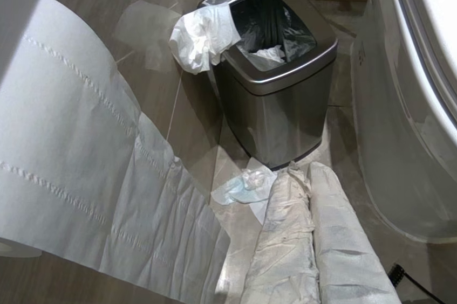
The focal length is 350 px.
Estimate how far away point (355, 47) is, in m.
0.920
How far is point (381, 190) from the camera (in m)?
0.722
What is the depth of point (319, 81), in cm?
62.2
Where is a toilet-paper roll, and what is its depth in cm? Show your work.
Position in the image: (58, 178)
Endpoints: (44, 250), (105, 48)
Size in pixels = √((105 - 44)² + (250 - 48)²) = 211 px
True size ≈ 9.5 cm
Depth = focal length · true size / size in pixels = 350 · 9.5 / 211 = 15.8 cm
